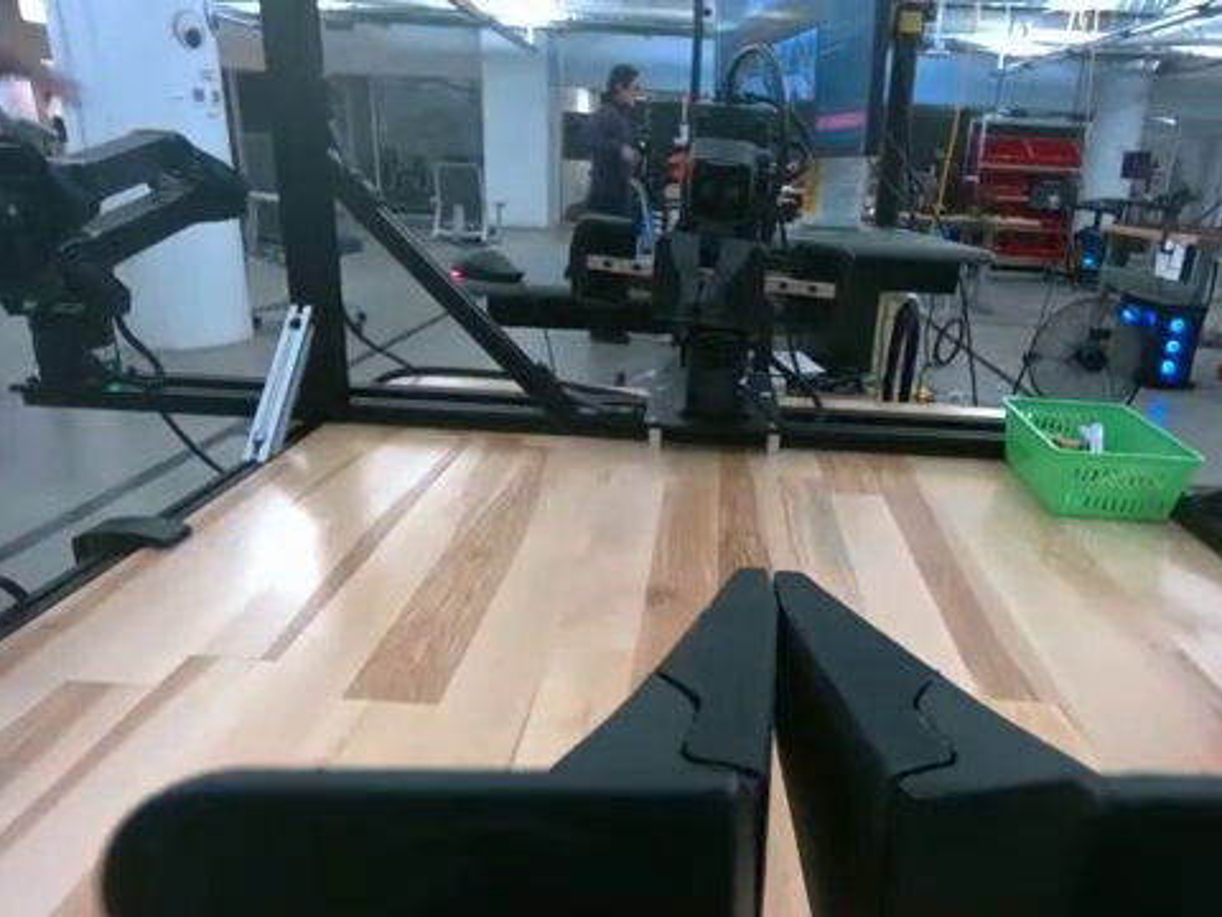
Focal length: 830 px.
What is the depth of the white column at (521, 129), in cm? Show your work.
True size ≈ 40.2 cm
Edges: (484, 129), (553, 129)
Size in the image = 553 − 484 = 69 px
Depth = focal length × true size ÷ size in the image = 830 × 40.2 ÷ 69 = 483.6 cm
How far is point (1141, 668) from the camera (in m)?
0.444
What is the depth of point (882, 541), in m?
0.584
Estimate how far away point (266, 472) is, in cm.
64.2
